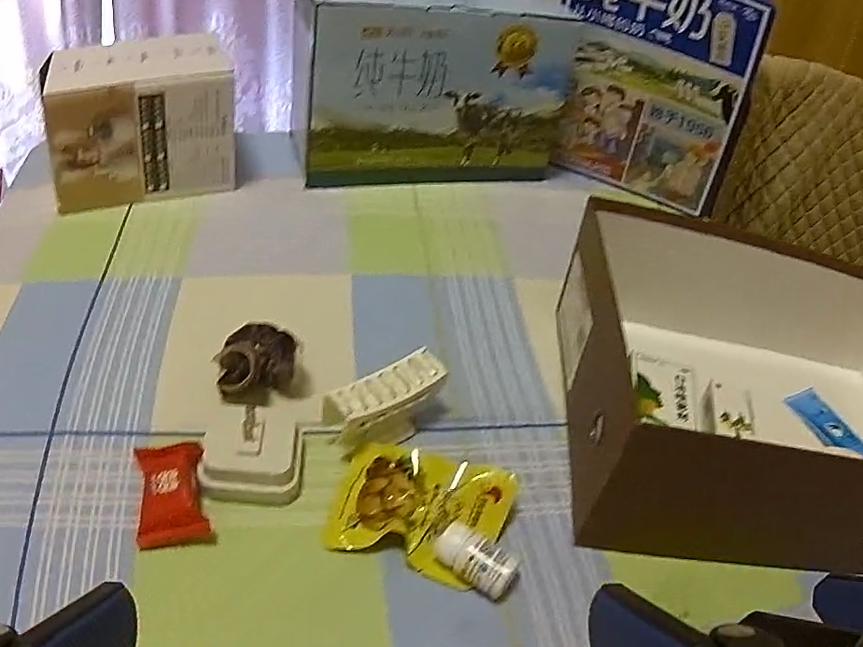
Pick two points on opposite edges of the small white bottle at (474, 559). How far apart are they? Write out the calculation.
Physical span ≈ 5.3 cm
Opposite edges: (441, 533), (511, 588)
Apparent span = √((511 - 441)² + (588 - 533)²) = 89 px
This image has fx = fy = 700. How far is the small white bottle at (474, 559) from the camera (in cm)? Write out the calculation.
Depth = focal length · physical span / apparent span = 700 · 5.3 / 89 = 41.7 cm
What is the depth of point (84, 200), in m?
0.63
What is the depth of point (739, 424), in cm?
48.2
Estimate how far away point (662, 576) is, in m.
0.42
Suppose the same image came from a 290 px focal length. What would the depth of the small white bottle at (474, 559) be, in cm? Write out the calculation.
Depth = focal length · physical span / apparent span = 290 · 5.3 / 89 = 17.3 cm
